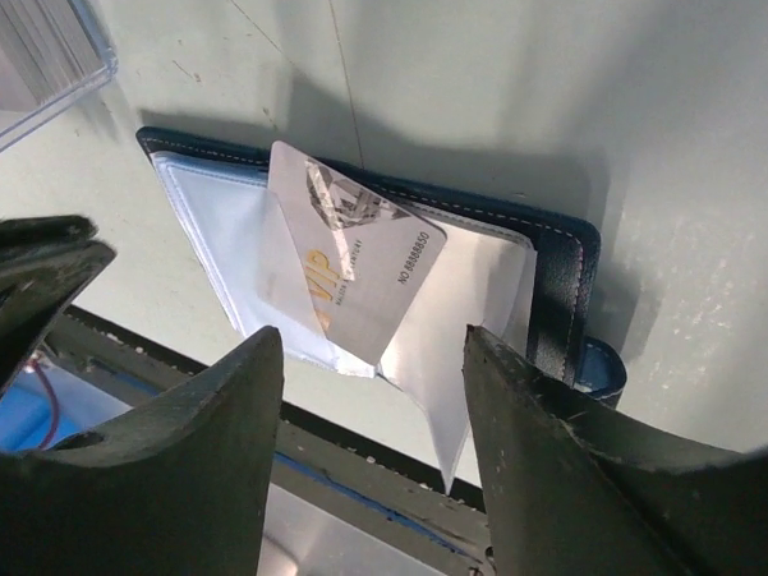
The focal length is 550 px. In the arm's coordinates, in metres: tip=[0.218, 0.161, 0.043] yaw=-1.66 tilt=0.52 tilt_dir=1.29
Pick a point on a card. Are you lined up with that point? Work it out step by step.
Card: at (368, 247)
Where the gripper would land: (411, 281)
Offset right in the picture ≈ -0.015 m
Offset up in the picture ≈ 0.008 m
Picture right, in the arm's axes = (cos(yaw), sin(yaw)) = (cos(-1.66), sin(-1.66)) = (-0.089, -0.996)
Picture up, in the arm's axes = (-sin(yaw), cos(yaw)) = (0.996, -0.089)
Move = offset right × picture right + offset up × picture up = -0.015 × (-0.089, -0.996) + 0.008 × (0.996, -0.089) = (0.009, 0.014) m
Goal = tip + move = (0.218, 0.161) + (0.009, 0.014) = (0.227, 0.175) m
Distance to move = √(0.009² + 0.014²) = 0.017 m
Lined up (within 0.02 m)? 0.017 < 0.02, so yes
